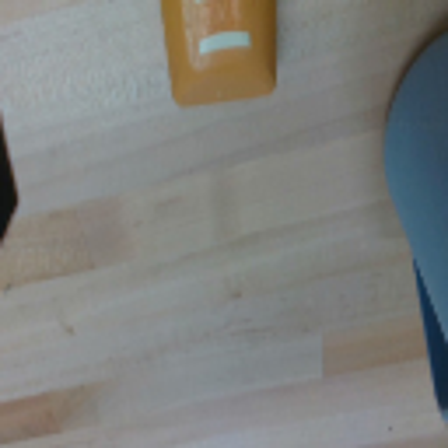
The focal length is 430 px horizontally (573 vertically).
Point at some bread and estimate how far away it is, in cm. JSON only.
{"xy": [222, 50], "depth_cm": 16.1}
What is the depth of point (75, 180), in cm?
21.9
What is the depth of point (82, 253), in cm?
24.0
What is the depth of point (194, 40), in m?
0.160
